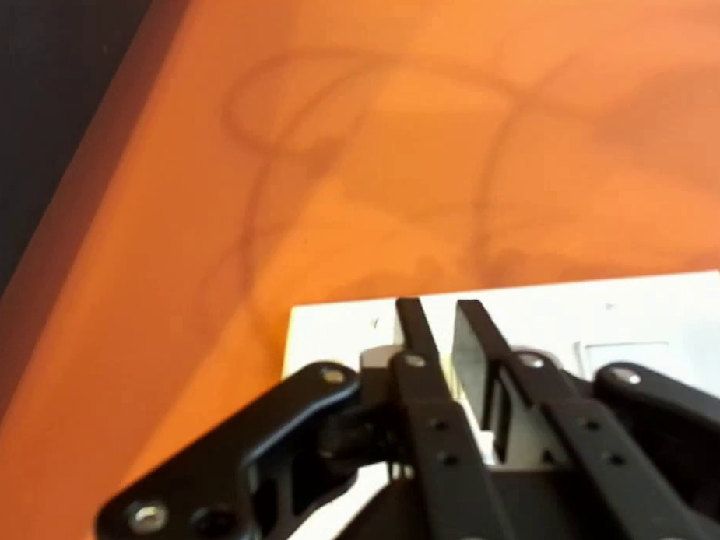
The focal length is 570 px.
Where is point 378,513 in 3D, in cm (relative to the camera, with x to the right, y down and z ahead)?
(0.3, 3.7, 8.7)

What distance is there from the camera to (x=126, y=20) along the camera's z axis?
0.367 meters

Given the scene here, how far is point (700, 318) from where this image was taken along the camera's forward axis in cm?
21.0

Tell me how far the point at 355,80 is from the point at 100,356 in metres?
0.204

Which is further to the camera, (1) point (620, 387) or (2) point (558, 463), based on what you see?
(1) point (620, 387)

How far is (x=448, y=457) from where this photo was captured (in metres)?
0.090

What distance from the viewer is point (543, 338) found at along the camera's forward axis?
0.215 meters

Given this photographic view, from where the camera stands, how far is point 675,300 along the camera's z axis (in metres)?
0.216

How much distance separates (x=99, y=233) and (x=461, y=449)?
0.254m

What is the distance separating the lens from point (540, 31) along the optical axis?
329mm

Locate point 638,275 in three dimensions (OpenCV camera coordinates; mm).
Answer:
(109, 2, 229)

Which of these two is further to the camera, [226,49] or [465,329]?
[226,49]

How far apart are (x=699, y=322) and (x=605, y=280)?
0.116 ft

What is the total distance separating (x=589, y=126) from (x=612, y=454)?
22.4cm

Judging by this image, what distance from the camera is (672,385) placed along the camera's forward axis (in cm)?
12.1

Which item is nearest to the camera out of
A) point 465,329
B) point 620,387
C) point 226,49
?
point 620,387

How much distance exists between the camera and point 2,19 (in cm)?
26.0

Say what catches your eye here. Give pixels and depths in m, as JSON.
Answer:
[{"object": "plate", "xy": [659, 310], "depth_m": 0.215}]
